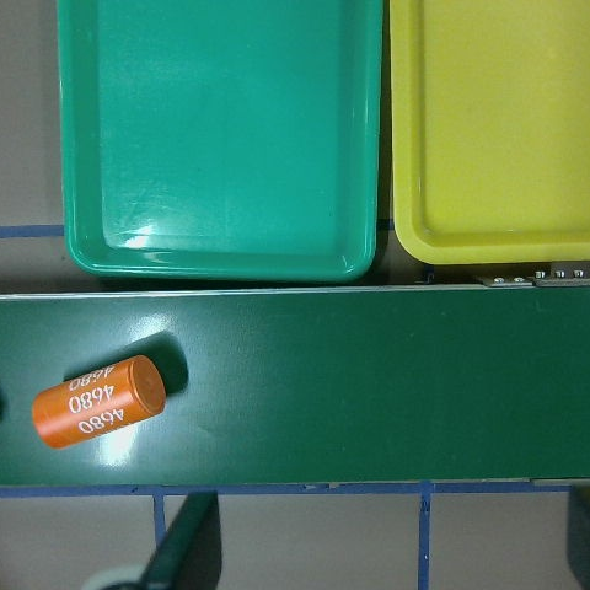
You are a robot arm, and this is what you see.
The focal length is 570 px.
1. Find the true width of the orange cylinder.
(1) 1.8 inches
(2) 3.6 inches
(1)
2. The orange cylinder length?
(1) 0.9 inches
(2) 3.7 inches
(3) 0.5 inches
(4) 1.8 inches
(2)
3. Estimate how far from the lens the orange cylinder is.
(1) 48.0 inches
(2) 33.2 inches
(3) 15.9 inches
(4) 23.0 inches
(3)
